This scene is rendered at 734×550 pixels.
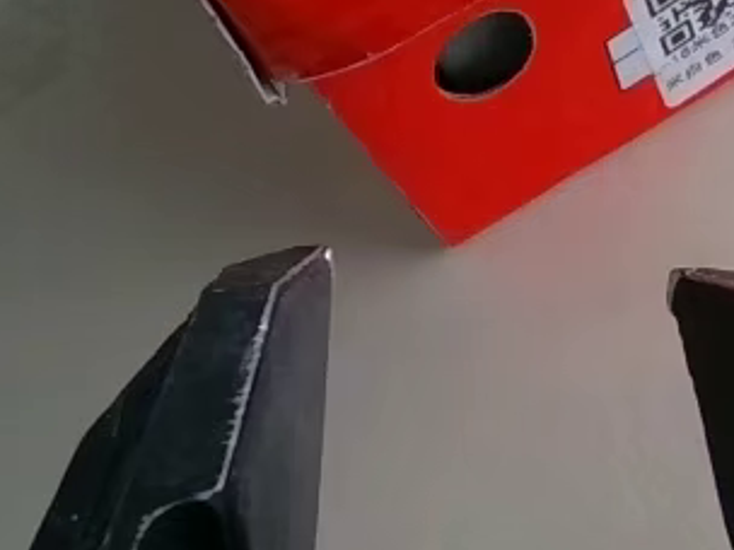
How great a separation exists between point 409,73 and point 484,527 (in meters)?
0.079

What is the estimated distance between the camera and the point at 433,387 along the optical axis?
0.182 metres

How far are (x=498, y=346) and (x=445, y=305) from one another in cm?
1.5

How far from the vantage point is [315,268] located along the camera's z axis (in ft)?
0.382

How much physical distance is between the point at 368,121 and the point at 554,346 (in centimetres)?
5.7

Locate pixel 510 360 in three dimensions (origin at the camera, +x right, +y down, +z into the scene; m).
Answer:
(0.027, 0.016, 0.178)

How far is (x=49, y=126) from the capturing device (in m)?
0.264

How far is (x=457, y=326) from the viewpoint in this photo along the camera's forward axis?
0.609 ft

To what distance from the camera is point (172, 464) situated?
0.065 meters

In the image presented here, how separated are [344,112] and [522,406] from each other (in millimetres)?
64

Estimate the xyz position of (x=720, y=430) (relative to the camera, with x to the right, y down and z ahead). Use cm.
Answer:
(3.6, 1.6, 9.6)

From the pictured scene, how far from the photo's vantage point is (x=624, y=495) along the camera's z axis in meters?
0.158

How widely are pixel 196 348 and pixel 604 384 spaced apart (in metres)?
0.109

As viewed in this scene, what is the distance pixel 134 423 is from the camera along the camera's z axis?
7.0 centimetres

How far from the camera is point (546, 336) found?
177 millimetres

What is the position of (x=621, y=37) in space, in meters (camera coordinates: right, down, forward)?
(0.043, -0.040, 0.157)

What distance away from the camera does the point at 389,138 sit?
15.6 cm

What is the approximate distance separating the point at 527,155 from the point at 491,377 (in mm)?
42
